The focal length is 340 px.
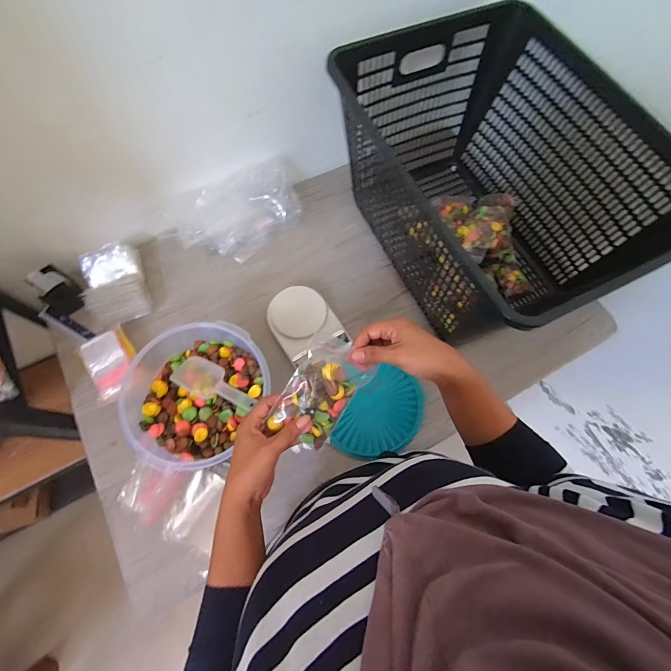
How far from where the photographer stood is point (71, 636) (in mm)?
1207

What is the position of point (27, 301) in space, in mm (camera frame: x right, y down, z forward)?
(-616, -67, 688)

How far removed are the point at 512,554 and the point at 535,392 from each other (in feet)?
3.57

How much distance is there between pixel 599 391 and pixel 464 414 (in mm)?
752

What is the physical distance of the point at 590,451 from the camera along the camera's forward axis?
3.435 feet

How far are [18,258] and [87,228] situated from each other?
12.9cm

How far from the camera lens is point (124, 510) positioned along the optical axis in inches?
22.27

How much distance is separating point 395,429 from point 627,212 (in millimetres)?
570

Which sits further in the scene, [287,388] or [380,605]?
[287,388]

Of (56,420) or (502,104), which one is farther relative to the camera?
(502,104)

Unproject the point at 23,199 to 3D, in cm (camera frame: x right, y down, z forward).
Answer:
(-55.8, -24.4, 61.6)

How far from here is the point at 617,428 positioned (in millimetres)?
925

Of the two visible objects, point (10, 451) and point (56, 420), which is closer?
point (56, 420)

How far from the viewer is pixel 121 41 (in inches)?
24.09

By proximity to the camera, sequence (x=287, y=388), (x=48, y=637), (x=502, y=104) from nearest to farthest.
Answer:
(x=287, y=388), (x=502, y=104), (x=48, y=637)

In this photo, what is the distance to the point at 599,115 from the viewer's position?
0.58 m

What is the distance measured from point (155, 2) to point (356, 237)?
557 mm

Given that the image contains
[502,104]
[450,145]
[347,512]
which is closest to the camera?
[347,512]

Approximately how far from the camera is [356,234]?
0.82 m

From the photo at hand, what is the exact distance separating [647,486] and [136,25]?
1.56m

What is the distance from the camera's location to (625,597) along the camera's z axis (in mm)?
175

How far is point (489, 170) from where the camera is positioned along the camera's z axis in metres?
0.82

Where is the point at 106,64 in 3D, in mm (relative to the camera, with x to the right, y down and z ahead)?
(-410, -485, 616)
